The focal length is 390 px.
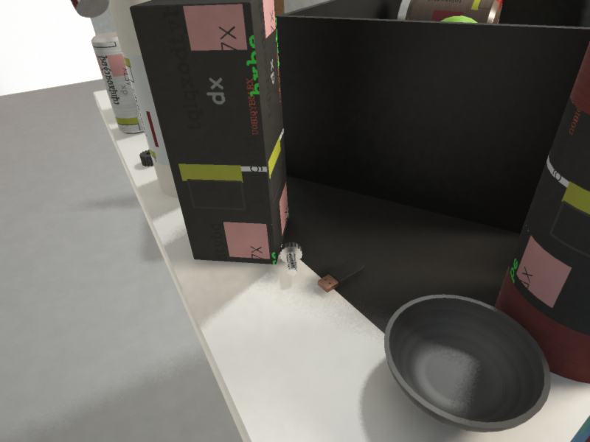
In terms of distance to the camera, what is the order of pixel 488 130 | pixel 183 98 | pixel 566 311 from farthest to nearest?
1. pixel 488 130
2. pixel 183 98
3. pixel 566 311

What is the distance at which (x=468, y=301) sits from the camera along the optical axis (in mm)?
259

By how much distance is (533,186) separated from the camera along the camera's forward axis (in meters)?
0.332

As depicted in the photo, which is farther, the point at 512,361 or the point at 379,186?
the point at 379,186

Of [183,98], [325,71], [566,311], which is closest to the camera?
[566,311]

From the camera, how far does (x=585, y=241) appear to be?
0.649ft

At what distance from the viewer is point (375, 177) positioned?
0.406 metres

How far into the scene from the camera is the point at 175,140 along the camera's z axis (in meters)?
0.282

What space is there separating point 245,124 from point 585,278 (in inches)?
8.54

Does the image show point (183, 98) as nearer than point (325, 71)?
Yes

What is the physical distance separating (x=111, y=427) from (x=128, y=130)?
941 mm

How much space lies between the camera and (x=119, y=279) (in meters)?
1.626

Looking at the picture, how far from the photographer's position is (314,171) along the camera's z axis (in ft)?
1.453

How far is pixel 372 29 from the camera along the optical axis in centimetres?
33.2

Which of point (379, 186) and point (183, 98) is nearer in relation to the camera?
point (183, 98)

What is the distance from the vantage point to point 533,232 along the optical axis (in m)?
0.230

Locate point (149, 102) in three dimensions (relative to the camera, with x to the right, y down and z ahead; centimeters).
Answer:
(-13.9, -11.3, 37.7)

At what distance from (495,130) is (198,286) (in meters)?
0.276

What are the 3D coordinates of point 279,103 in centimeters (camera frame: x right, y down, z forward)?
(-1.2, -9.6, 32.2)

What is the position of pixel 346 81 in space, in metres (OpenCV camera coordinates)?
(0.048, -0.131, 0.368)

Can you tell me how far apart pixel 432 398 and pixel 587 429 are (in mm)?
89

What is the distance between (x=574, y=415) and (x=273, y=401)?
17.2 cm

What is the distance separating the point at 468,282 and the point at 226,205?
0.201 m
